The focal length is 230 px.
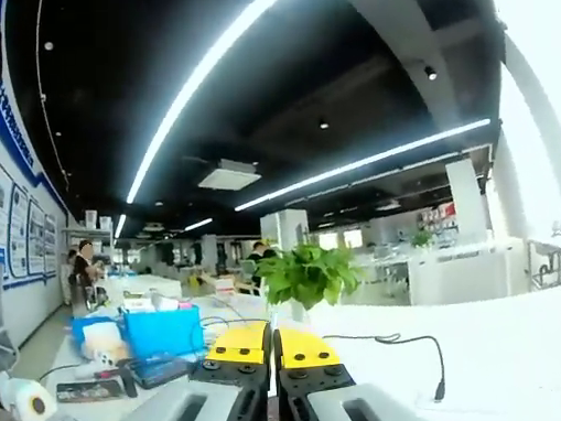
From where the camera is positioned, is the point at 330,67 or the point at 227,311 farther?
the point at 330,67

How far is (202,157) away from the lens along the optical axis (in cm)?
364.8

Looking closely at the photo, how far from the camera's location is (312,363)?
0.068m

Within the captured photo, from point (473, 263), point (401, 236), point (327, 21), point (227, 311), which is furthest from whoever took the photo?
point (401, 236)

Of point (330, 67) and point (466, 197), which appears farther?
point (466, 197)

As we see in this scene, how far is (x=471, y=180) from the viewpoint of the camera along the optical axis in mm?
3784

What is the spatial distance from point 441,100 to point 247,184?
12.234 feet

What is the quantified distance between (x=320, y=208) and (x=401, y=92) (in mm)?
3688

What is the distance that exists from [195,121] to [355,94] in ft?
6.674

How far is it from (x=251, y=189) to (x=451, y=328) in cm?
477.7

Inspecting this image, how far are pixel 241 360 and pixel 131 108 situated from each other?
10.143 feet

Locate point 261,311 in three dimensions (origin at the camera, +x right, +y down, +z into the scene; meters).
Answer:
(-0.093, 0.496, 1.075)

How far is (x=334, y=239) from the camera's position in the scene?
515.3 cm

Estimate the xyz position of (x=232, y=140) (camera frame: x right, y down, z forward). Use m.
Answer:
(-0.713, -1.031, 3.291)

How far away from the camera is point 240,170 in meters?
4.007

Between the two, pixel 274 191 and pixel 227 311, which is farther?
pixel 274 191

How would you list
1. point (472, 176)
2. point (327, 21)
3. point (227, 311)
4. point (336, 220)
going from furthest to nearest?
point (336, 220) → point (472, 176) → point (327, 21) → point (227, 311)

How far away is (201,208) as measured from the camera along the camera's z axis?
18.647 feet

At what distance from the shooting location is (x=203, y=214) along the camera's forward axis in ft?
18.718

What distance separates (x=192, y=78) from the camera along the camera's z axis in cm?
173.5

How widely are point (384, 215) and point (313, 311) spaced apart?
200.01 inches

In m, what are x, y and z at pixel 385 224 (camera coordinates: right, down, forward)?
(2.491, 0.324, 5.180)

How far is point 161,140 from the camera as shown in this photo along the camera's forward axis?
103.91 inches
